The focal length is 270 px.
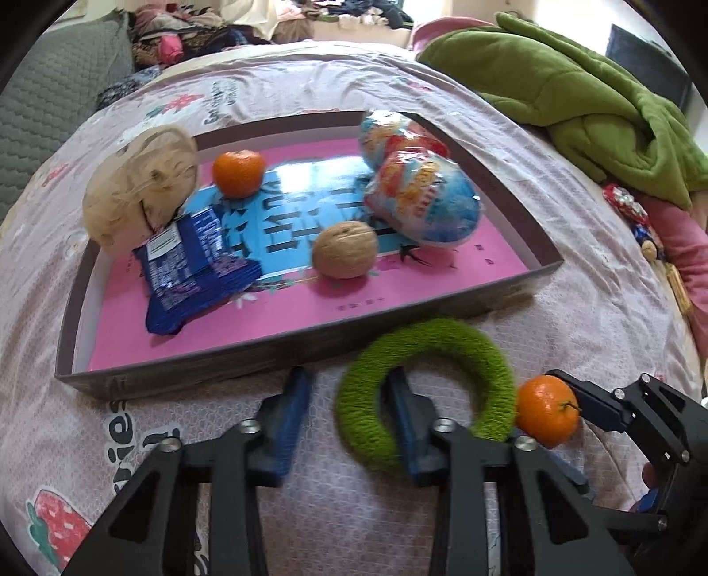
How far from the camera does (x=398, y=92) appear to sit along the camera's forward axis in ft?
1.175

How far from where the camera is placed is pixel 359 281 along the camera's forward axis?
14.8 centimetres

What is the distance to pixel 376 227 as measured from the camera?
0.173m

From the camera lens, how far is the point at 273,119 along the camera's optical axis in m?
0.213

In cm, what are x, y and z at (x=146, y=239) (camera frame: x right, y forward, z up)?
(-12.5, 13.0, 3.9)

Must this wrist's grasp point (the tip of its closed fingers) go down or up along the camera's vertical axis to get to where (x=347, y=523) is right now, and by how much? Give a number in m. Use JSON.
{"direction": "down", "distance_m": 0.052}

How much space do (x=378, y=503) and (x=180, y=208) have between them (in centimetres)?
18.3

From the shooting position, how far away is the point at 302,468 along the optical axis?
3.77 inches

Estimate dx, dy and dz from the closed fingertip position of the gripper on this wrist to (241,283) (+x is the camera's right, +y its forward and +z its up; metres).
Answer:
(-0.055, 0.002, 0.045)

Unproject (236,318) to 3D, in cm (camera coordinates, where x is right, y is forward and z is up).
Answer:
(-5.7, 13.1, -0.8)

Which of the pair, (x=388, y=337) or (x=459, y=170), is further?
(x=459, y=170)

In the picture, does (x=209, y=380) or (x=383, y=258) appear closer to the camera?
(x=209, y=380)

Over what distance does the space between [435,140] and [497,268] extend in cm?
10.2

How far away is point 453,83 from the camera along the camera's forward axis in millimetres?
405

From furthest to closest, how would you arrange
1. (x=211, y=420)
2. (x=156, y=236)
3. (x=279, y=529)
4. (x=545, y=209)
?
1. (x=545, y=209)
2. (x=156, y=236)
3. (x=211, y=420)
4. (x=279, y=529)

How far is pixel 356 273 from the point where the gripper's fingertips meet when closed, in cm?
5.1

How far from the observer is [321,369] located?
121 mm

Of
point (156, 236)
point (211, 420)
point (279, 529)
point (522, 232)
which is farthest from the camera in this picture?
point (522, 232)

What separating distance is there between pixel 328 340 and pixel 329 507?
0.227 feet

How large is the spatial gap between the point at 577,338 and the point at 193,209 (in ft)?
0.978

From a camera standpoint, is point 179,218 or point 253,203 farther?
point 253,203

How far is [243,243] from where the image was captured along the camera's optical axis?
15.8cm

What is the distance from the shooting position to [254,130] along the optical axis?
0.215m

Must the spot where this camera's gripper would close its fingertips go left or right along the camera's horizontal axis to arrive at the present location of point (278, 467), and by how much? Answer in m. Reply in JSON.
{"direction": "left", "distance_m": 0.021}

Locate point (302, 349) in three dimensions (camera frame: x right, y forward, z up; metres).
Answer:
(-0.019, 0.109, -0.018)

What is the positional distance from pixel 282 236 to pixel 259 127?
147mm

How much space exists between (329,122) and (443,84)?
0.393 metres
